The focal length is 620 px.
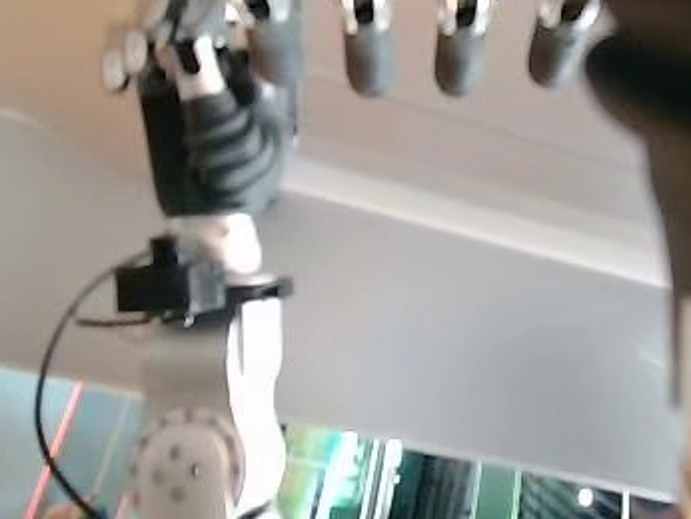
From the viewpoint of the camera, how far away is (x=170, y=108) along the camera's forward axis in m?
0.29

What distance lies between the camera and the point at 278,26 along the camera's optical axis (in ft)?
0.49

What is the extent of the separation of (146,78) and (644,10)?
0.27 metres

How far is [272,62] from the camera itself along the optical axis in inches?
6.33

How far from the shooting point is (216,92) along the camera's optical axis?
0.28 meters

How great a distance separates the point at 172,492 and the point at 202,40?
0.601 ft

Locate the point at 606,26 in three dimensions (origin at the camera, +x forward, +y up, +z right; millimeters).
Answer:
(157, 61, 68)

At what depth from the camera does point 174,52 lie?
0.28 m

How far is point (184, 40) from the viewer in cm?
27.8

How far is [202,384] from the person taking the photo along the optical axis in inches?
10.22

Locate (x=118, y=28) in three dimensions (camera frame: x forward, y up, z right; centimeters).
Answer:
(30.6, 10.6, -10.2)

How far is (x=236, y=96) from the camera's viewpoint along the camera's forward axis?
28.7cm

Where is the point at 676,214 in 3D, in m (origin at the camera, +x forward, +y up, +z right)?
(0.069, 0.005, 0.039)

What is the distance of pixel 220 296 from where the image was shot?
0.27 metres
